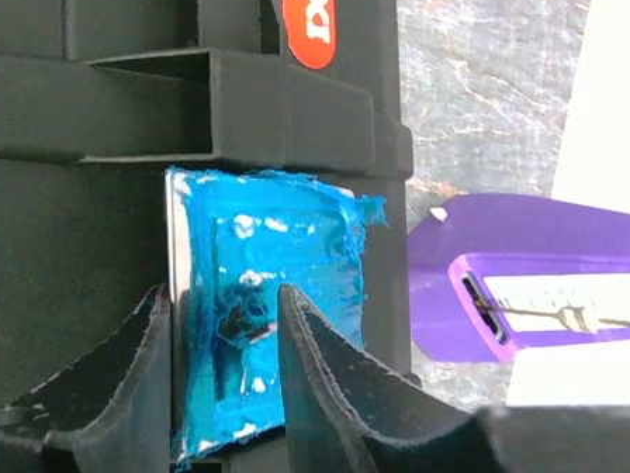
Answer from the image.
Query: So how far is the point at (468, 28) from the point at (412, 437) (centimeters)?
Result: 50.3 centimeters
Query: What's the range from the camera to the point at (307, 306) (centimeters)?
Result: 12.7 centimeters
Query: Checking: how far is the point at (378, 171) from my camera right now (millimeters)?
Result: 210 millimeters
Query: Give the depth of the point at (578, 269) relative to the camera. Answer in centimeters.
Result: 34.8 centimeters
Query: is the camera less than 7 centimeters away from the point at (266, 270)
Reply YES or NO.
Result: NO
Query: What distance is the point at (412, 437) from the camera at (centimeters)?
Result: 4.1 centimeters
